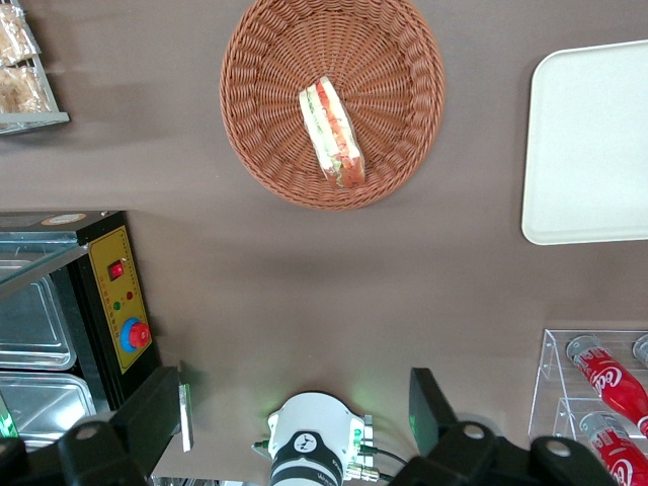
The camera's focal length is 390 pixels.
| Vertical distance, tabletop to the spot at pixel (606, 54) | 0.0 in |
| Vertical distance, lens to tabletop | 23.3 in |
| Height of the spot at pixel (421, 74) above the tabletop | 1.2 in |
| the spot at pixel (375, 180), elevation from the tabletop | 1.3 in |
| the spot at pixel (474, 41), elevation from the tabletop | 0.0 in |
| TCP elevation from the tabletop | 18.1 in |
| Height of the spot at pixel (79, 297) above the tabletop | 5.2 in |
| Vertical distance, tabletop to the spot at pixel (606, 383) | 4.2 in |
